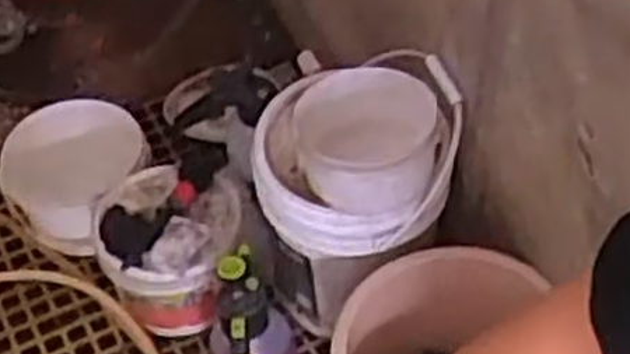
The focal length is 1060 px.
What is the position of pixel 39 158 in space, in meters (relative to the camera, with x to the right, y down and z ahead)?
(-0.463, -0.032, 1.847)

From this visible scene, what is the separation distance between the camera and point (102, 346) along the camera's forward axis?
5.857ft

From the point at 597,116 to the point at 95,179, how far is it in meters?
0.99

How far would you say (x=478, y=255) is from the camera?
57.26 inches

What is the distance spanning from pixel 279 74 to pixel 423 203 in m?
0.75

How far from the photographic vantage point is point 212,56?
2263 millimetres

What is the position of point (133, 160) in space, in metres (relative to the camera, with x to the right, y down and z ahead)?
(-0.320, -0.031, 1.920)

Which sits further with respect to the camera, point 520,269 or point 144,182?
point 144,182

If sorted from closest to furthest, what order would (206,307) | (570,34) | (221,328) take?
(570,34) → (221,328) → (206,307)

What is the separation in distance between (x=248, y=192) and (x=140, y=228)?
7.30 inches

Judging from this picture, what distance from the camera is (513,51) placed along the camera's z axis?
132.3cm

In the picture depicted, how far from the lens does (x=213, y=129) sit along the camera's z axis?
201.9cm

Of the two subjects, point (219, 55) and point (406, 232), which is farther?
point (219, 55)

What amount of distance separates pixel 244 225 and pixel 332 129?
0.34m

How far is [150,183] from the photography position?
5.825 ft

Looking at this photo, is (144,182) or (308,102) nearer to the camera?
(308,102)

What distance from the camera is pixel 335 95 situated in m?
1.50

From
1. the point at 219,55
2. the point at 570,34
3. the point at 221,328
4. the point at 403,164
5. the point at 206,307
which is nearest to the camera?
the point at 570,34

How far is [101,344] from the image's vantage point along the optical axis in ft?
5.86

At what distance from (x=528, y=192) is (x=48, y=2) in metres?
1.42

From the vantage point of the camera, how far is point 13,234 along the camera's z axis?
6.386 ft

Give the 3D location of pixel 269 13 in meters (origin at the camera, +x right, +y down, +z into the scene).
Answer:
(-0.095, -0.344, 2.225)

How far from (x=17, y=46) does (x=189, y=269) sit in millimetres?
913
